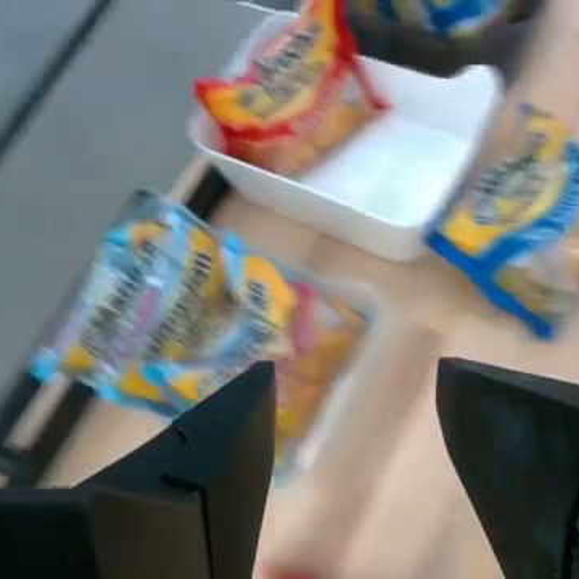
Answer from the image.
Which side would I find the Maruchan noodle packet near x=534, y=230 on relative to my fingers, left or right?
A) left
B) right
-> B)
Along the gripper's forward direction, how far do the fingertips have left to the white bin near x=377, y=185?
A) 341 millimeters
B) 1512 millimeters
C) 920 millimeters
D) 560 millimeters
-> A)
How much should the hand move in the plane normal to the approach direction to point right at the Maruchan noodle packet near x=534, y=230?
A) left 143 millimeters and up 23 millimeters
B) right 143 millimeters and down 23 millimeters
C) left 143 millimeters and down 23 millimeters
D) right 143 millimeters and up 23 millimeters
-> B)
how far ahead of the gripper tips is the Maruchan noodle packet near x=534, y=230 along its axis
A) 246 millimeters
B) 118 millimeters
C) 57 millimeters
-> A)
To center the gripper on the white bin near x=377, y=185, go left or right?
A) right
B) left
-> A)
